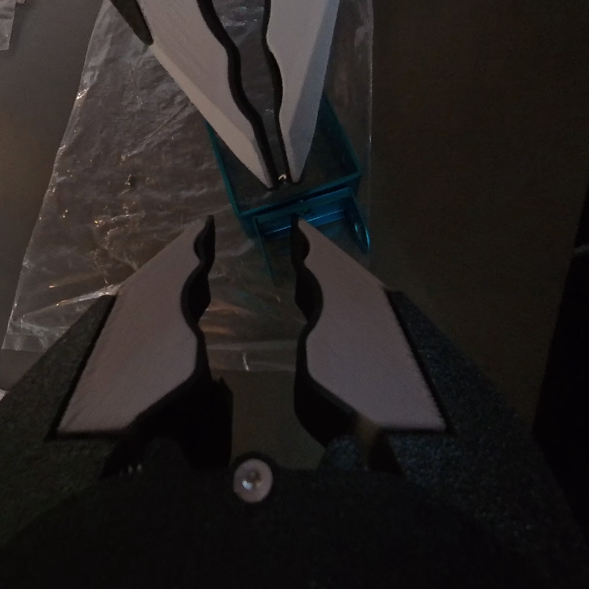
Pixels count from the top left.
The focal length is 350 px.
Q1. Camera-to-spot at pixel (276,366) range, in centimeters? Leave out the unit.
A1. 15.6

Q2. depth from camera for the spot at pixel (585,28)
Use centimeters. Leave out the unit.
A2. 17.4

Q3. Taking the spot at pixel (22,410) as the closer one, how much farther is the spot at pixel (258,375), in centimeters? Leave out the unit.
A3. 9.3

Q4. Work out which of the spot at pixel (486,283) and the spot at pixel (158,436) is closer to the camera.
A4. spot at pixel (158,436)

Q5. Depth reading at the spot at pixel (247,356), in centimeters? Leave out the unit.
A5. 15.7

